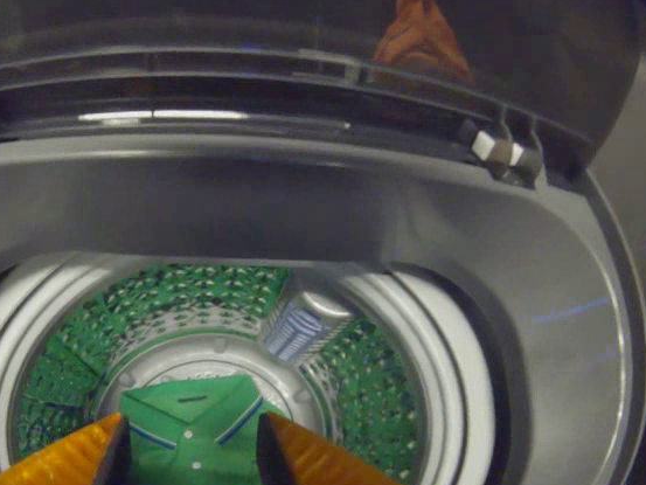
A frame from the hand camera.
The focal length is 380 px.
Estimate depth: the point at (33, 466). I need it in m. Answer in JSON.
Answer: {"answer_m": 0.067}
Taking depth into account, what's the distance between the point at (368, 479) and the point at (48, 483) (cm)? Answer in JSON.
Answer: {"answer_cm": 9.0}
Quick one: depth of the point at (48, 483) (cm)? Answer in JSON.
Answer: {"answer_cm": 6.2}
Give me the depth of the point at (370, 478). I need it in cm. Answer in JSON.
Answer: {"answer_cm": 9.0}
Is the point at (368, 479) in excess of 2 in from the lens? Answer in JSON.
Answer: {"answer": true}
